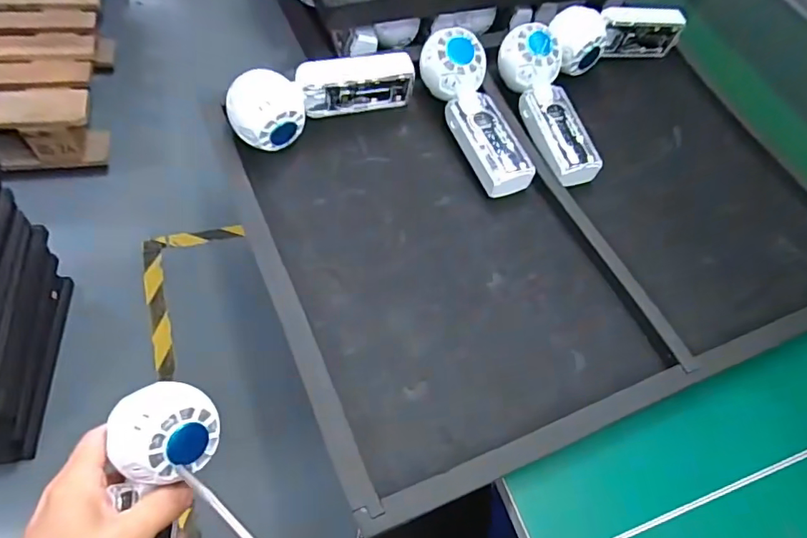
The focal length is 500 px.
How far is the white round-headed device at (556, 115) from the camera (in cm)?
50.7
